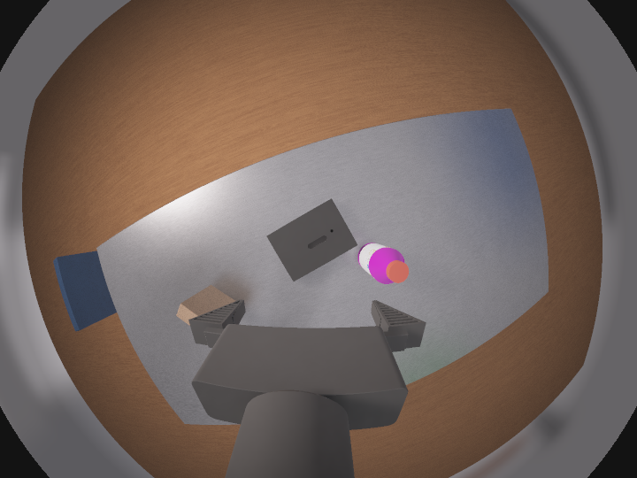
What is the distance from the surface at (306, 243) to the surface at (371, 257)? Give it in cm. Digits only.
12.3
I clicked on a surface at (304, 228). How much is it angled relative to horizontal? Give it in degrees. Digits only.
0
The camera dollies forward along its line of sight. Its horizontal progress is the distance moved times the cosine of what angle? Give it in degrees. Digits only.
86
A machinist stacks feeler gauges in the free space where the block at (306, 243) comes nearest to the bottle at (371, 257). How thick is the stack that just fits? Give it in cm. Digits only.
1.5
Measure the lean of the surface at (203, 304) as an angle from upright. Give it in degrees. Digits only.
0
